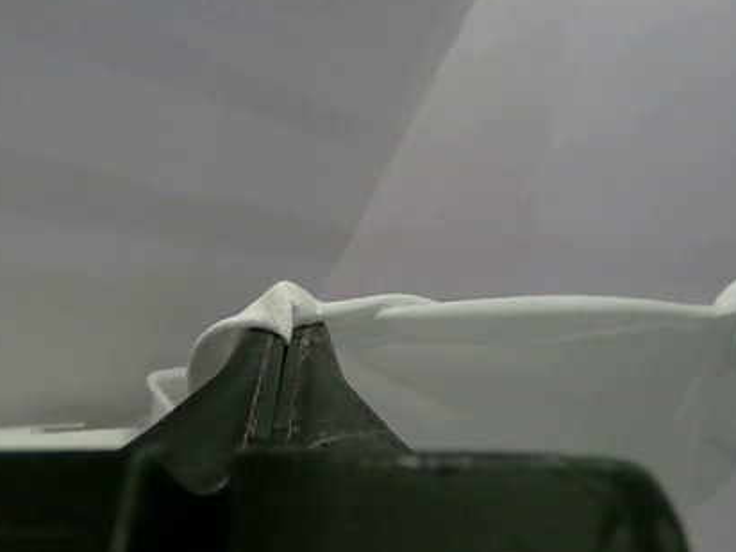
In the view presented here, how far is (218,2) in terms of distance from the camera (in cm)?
82.4

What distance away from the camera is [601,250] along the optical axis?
948 millimetres

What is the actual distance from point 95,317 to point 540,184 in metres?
0.650

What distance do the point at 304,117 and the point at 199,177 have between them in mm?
182

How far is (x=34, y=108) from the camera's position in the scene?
74.1 cm

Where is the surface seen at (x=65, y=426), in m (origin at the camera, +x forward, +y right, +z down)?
(0.995, -0.441, 0.219)

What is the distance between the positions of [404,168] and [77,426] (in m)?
0.648

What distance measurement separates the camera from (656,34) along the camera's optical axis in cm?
93.5

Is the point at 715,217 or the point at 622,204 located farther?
the point at 622,204

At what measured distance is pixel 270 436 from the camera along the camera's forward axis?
0.282 feet

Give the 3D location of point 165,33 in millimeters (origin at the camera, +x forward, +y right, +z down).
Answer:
(797, -238, -285)

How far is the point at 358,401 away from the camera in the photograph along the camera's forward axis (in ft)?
0.326

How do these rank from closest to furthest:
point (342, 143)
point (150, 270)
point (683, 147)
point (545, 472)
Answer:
point (545, 472) → point (683, 147) → point (150, 270) → point (342, 143)

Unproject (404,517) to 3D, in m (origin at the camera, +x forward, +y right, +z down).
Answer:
(0.033, 0.002, 0.011)

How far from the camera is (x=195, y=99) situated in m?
0.872

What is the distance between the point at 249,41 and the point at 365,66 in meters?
0.214

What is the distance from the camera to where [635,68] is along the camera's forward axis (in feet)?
3.108

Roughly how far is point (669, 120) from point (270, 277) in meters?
0.621

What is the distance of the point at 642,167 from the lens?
92.7 centimetres

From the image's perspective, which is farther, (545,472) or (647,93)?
(647,93)

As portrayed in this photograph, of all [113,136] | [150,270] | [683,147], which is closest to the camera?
[113,136]

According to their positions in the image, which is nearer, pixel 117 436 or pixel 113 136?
pixel 113 136

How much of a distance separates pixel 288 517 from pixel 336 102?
1.037 meters
